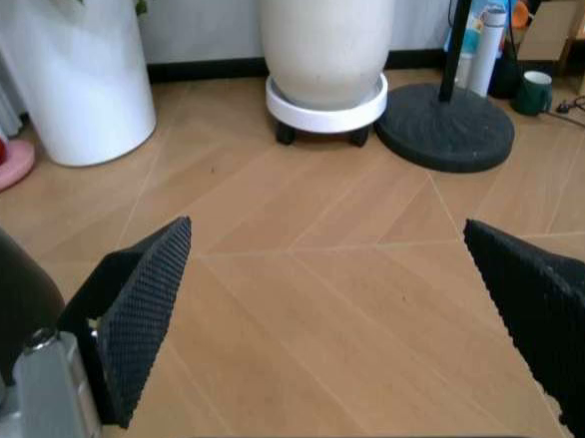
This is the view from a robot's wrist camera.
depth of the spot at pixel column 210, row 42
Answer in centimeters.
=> Estimated at 136.1 cm.
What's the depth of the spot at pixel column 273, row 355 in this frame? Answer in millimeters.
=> 592 mm.
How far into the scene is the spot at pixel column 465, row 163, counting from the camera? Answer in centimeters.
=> I'd estimate 90.5 cm.
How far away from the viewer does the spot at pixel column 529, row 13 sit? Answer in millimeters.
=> 1183 mm.
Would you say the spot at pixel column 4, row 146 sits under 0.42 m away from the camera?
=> no
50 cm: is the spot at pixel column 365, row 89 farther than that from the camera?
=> yes
